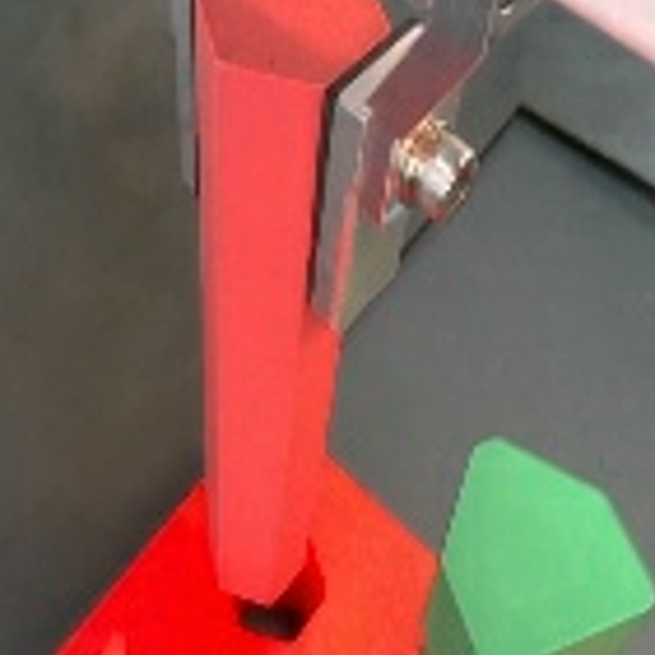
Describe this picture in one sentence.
A metal gripper holds a long, flat-sided red bar above a hole in a red piece, with a green block beside it on a dark grey surface.

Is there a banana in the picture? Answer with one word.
No

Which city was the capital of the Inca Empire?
Cusco was the capital of the Inca Empire.

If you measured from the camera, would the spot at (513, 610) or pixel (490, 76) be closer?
The spot at (513, 610) sits closer.

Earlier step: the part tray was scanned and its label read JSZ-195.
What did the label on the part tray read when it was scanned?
JSZ-195

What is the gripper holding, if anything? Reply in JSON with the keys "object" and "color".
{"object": "long bar with flat sides", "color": "red"}

